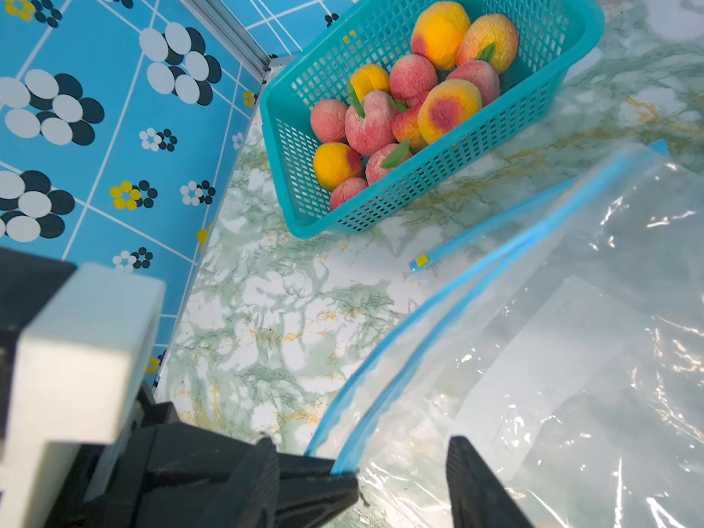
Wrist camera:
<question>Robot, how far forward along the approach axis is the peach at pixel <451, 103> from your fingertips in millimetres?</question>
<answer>333 mm.</answer>
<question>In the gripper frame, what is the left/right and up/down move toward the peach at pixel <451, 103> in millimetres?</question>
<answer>103 mm to the right / 72 mm up.</answer>
